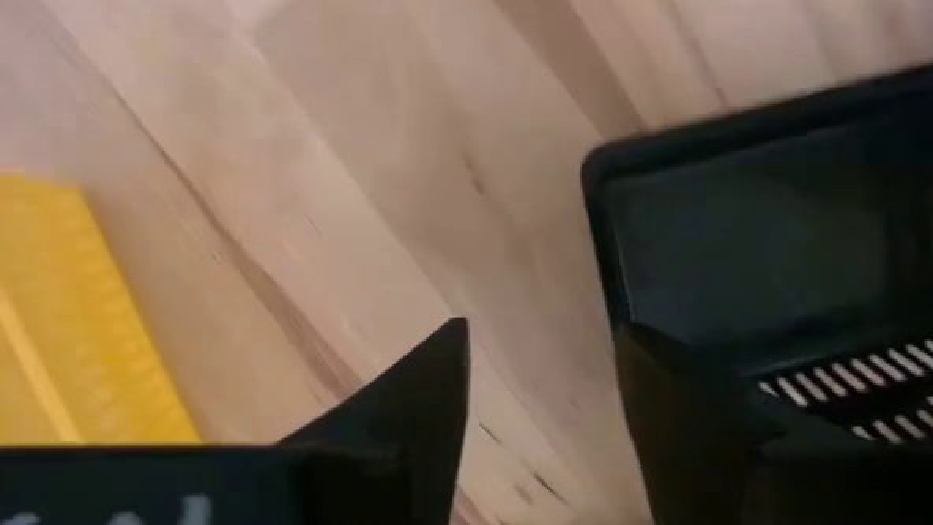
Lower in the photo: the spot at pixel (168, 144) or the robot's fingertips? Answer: The robot's fingertips are lower in the photo.
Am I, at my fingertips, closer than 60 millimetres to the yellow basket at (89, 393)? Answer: no
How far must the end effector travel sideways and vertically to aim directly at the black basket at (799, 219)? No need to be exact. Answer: Along its own axes, the gripper should go toward the black basket at (799, 219) by 98 millimetres right and 0 millimetres up.
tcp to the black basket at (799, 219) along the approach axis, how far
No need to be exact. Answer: The forward distance from the fingertips along the approach axis to the black basket at (799, 219) is 82 millimetres.
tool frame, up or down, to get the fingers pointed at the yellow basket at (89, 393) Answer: For pointing at the yellow basket at (89, 393), the required vertical shift in the end effector's frame is down.
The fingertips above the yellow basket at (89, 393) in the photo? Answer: Yes.
